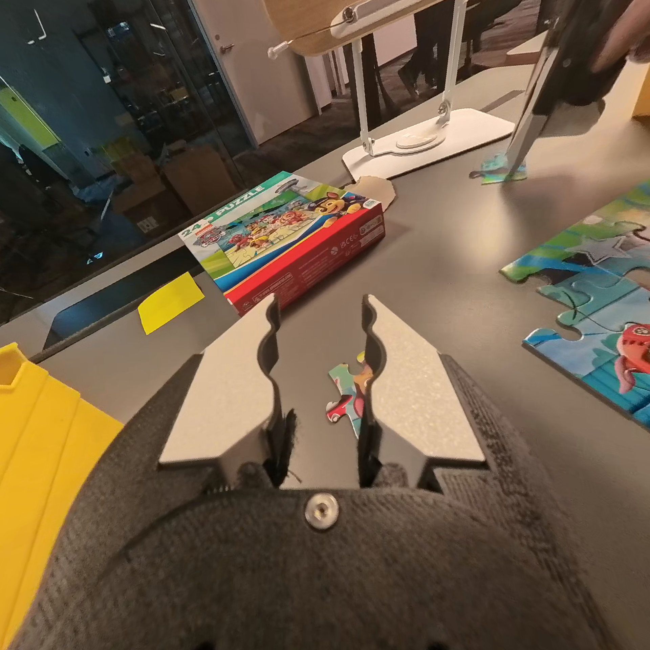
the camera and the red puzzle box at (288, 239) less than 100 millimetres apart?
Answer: no
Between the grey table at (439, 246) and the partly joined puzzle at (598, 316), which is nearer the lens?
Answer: the partly joined puzzle
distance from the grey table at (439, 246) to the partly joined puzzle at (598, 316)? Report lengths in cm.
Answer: 13.2 centimetres
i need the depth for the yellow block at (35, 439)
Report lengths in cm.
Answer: 15.5 centimetres
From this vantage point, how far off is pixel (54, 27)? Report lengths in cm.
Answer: 285.6 centimetres
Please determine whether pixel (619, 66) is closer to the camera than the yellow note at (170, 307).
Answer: yes
